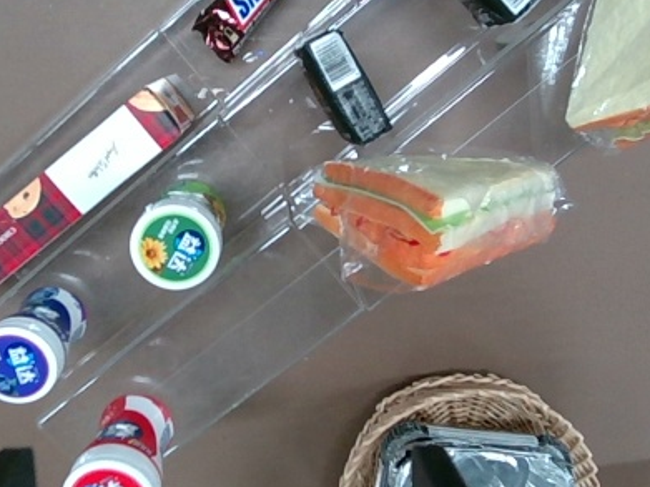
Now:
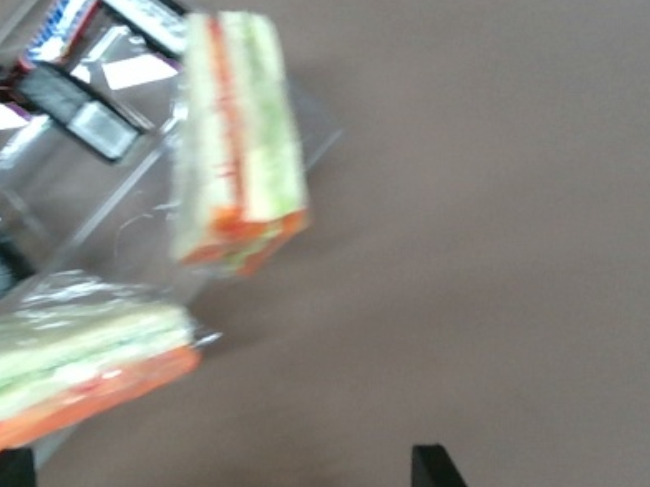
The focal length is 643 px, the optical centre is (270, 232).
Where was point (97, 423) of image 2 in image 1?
[356, 281]
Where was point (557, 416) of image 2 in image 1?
out of view
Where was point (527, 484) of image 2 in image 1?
out of view
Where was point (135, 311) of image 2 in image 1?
[526, 169]
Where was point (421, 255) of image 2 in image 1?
out of view
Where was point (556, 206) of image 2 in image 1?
out of view
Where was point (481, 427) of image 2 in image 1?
out of view
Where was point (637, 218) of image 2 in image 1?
out of view
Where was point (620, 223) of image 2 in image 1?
out of view
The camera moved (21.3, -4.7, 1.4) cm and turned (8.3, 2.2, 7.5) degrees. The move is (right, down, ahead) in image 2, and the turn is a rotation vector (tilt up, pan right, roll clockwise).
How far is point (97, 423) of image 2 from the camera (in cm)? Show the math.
Match in image 1: (356, 281)
Lens distortion: small
Corrected for the turn = (356, 281) rotated by (-8.3, -2.2, -7.5) degrees = (344, 365)
Disparity in x = 344 − 97 = 247 px
Pixels from centre = 344 − 270 = 74 px
Depth = (focal length × move right − pixels from centre × move ahead) / disparity = (643 × 21.3 − 74 × 1.4) / 247 = (13695.9 − 103.6) / 247 = 13592.3 / 247 = 55.0 cm
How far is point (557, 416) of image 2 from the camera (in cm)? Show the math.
Match in image 1: out of view, so can't triangulate
Depth ≈ 56.2 cm
